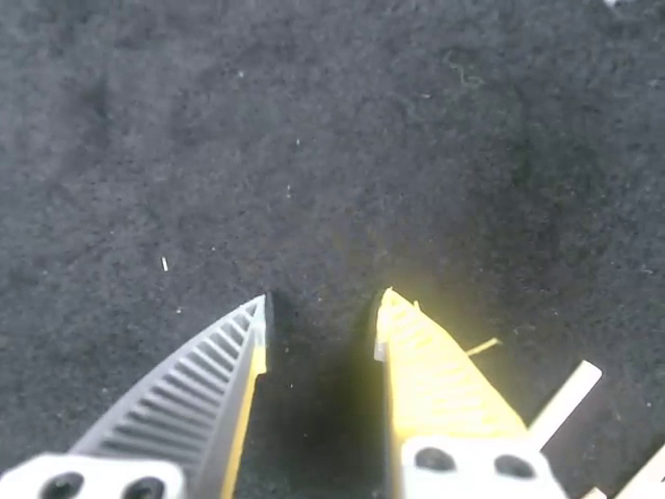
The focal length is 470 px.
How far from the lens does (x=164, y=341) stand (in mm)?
119

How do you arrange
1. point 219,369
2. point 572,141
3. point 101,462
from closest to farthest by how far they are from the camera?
point 101,462 → point 219,369 → point 572,141

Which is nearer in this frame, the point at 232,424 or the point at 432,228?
the point at 232,424

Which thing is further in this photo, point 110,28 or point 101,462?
point 110,28

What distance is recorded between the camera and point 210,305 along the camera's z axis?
11.8 cm

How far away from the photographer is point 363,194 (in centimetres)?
11.3

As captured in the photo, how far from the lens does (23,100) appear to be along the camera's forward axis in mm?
103

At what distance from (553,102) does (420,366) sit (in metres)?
0.07

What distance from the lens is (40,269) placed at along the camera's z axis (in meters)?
0.11

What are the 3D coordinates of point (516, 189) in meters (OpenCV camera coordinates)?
(0.049, -0.013, 0.117)

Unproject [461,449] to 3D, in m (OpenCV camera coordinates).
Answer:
(0.023, 0.033, 0.076)

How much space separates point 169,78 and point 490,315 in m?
0.10

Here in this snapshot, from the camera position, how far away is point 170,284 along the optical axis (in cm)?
11.6

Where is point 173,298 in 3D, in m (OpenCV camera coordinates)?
(-0.036, 0.014, 0.117)

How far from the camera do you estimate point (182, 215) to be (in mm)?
112

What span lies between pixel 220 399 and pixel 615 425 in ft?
0.38

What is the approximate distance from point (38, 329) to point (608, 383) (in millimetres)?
151

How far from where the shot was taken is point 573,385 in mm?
131

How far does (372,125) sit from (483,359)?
0.07m

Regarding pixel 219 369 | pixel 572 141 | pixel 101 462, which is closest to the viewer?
pixel 101 462

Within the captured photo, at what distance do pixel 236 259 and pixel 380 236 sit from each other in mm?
36

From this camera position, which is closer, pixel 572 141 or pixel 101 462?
pixel 101 462

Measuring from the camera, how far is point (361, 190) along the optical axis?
4.43 inches
